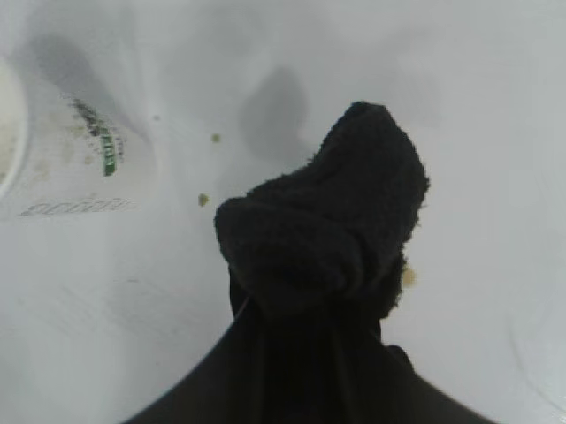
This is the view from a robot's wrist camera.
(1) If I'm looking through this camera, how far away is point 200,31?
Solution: Somewhere near 29.0 centimeters.
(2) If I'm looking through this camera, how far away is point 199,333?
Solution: Somewhere near 27.5 centimeters.
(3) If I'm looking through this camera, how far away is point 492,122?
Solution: Somewhere near 24.0 centimeters.
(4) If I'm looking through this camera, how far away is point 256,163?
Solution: Somewhere near 27.3 centimeters.
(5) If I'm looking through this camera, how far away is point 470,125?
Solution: Somewhere near 24.3 centimeters.
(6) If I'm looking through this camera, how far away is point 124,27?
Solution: Somewhere near 30.5 centimeters.
